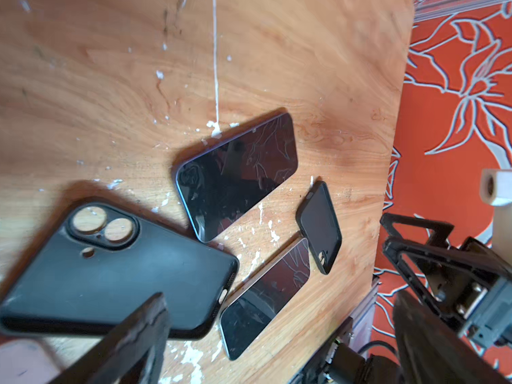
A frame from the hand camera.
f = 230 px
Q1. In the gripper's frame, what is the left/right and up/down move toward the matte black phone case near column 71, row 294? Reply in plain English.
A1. To center the matte black phone case near column 71, row 294 on the tool axis, the gripper moves 12.2 cm left and 3.4 cm down.

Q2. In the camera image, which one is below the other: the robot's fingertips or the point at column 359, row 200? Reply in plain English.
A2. In the camera image, the robot's fingertips are below the point at column 359, row 200.

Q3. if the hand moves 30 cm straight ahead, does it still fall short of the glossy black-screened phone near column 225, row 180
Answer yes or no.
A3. No.

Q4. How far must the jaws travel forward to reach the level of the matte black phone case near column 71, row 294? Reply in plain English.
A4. Only counting the approach direction, the matte black phone case near column 71, row 294 is forward of the fingertip plane by 3.2 cm.

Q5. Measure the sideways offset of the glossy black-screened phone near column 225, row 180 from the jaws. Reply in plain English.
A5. The TCP must translate sideways to align with the glossy black-screened phone near column 225, row 180, by 4.3 cm left.

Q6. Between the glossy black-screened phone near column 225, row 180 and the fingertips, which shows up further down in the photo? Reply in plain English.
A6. The fingertips are further down in the photo.

